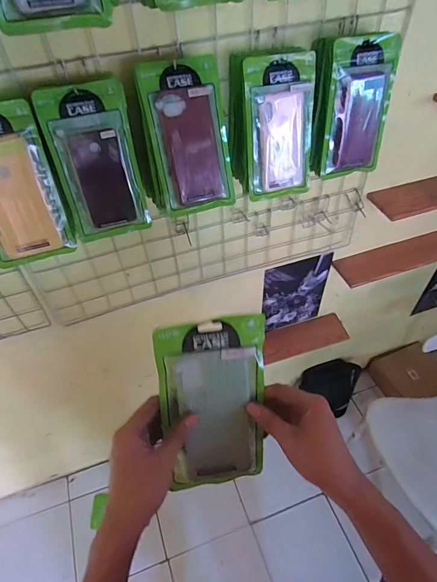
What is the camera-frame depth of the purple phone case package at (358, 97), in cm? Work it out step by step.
Edges: (360, 34), (353, 172)
Physical size across the view ≈ 22.5 cm
Apparent size = √((360 − 353)² + (172 − 34)²) = 138 px
Focal length ≈ 380 px
Distance = focal length × physical size ÷ apparent size = 380 × 22.5 ÷ 138 = 62.0 cm
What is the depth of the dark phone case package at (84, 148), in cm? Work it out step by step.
Edges: (73, 85), (109, 237)
Physical size across the view ≈ 22.4 cm
Apparent size = √((109 − 73)² + (237 − 85)²) = 156 px
Distance = focal length × physical size ÷ apparent size = 380 × 22.4 ÷ 156 = 54.6 cm
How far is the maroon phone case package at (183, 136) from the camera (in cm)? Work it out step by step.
Edges: (173, 60), (198, 212)
Physical size across the view ≈ 22.8 cm
Apparent size = √((198 − 173)² + (212 − 60)²) = 154 px
Distance = focal length × physical size ÷ apparent size = 380 × 22.8 ÷ 154 = 56.3 cm
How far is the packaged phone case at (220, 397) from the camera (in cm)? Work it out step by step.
Edges: (210, 319), (210, 483)
Physical size across the view ≈ 17.5 cm
Apparent size = 483 − 319 = 164 px
Distance = focal length × physical size ÷ apparent size = 380 × 17.5 ÷ 164 = 40.5 cm
